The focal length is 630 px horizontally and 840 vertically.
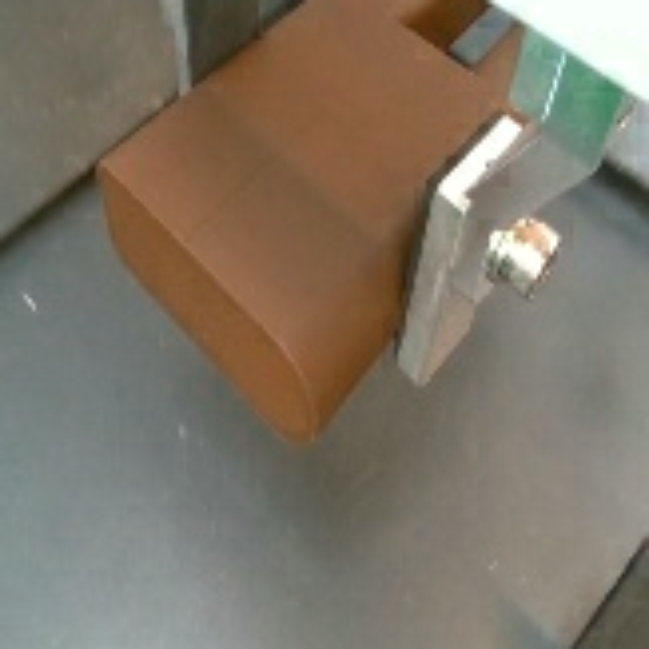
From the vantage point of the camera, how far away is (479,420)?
0.211 m

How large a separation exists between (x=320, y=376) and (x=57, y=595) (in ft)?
0.343

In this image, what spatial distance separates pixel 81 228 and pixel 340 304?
0.482 ft

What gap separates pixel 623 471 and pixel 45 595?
181mm

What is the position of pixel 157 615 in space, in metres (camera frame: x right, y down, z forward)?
(-0.048, 0.062, 0.173)

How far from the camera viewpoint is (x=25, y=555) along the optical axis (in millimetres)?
177

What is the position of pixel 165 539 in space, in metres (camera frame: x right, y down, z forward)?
(-0.048, 0.049, 0.183)

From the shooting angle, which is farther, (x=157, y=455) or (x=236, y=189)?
(x=157, y=455)

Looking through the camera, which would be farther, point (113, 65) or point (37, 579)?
point (113, 65)

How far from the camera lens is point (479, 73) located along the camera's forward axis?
16.6 centimetres

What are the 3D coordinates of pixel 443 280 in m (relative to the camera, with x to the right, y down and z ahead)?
(0.023, -0.006, 0.121)

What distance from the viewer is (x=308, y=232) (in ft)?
0.436

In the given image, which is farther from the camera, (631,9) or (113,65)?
(113,65)

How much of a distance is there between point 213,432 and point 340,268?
8.9 cm

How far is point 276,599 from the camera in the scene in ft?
0.585

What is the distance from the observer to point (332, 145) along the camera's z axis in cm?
14.7

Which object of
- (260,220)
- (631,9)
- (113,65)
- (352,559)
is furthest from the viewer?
(113,65)

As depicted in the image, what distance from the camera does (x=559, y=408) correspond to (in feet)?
0.706

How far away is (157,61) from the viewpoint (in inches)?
10.00

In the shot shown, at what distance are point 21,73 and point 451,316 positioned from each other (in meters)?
0.178

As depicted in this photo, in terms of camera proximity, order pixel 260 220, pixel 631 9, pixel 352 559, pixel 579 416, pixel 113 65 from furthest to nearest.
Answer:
pixel 113 65
pixel 579 416
pixel 352 559
pixel 260 220
pixel 631 9

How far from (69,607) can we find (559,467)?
154mm

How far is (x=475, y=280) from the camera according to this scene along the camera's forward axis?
0.124 metres
